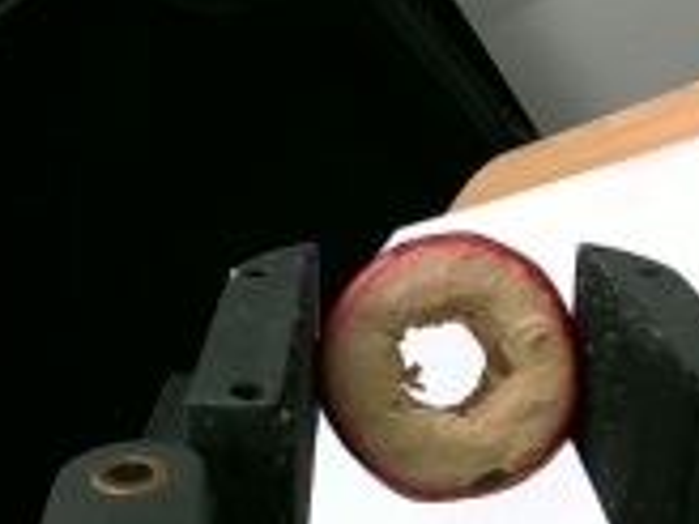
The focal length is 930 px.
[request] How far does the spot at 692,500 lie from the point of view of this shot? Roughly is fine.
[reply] 0.07 metres
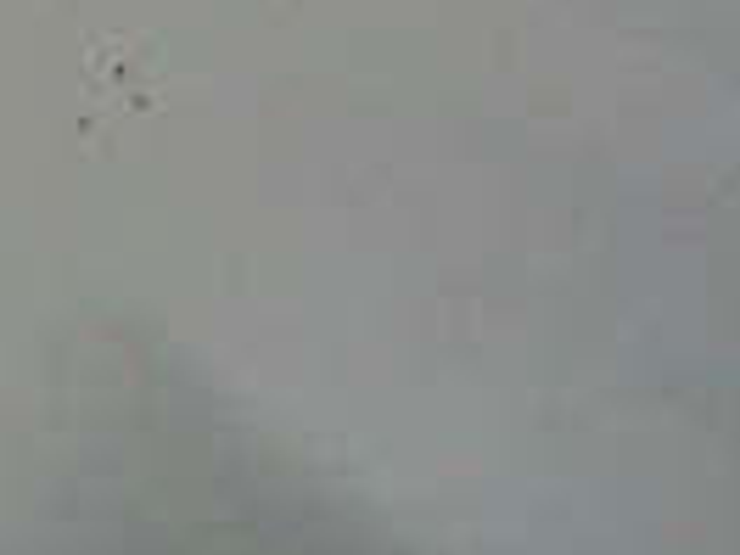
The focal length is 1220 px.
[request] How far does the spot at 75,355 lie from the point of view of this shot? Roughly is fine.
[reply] 0.13 metres
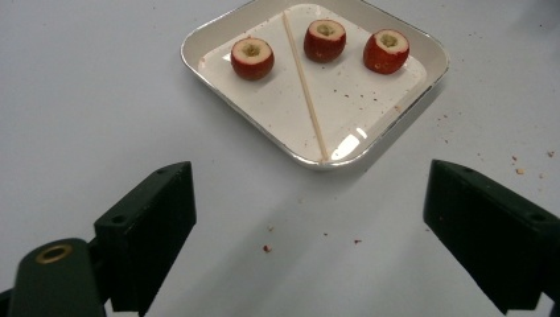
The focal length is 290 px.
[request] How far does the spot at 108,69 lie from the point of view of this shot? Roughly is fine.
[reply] 0.21 metres
